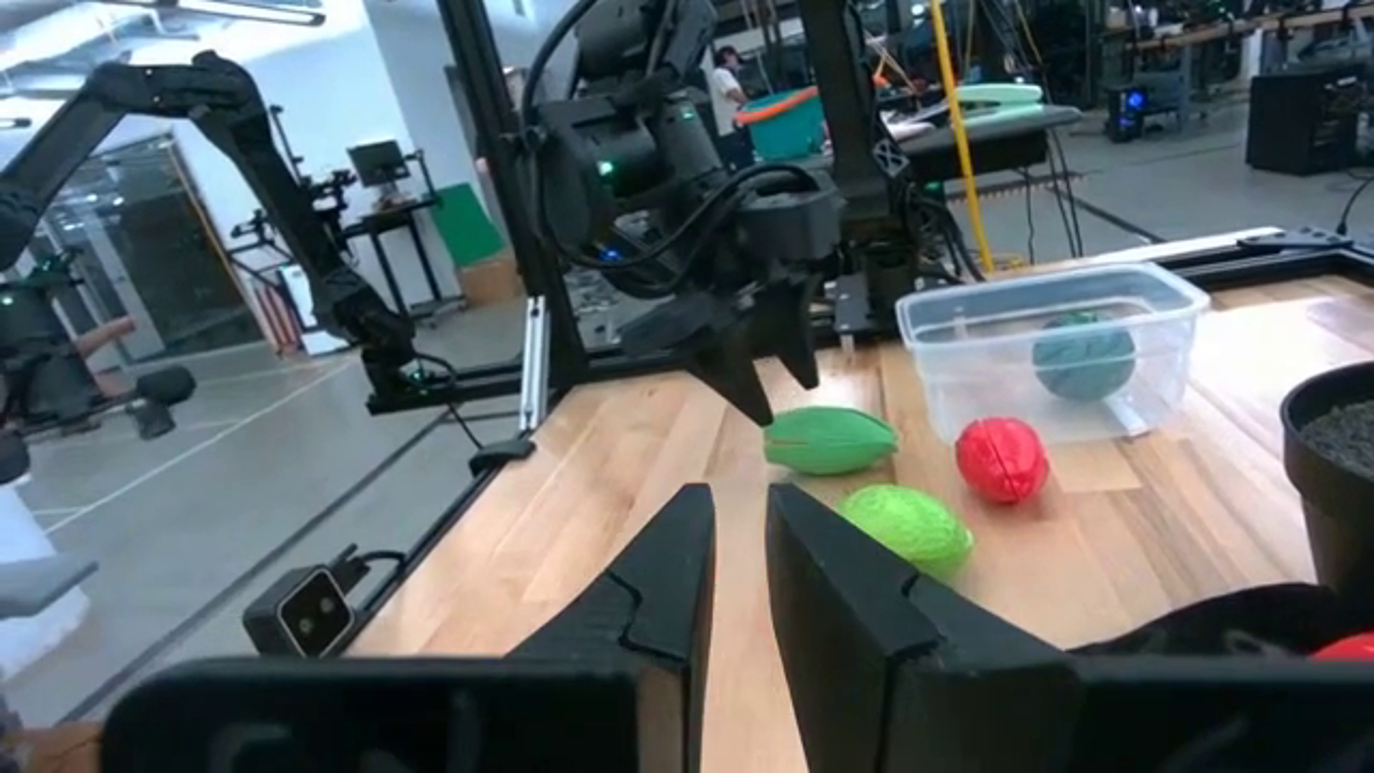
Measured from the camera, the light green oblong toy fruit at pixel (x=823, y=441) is 46 cm away.
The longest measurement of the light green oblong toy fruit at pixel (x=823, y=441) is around 8 cm.
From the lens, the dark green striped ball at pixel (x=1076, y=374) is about 42 cm away.
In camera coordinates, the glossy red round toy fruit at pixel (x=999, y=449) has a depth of 39 cm.
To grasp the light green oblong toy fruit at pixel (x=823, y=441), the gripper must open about 4 cm.
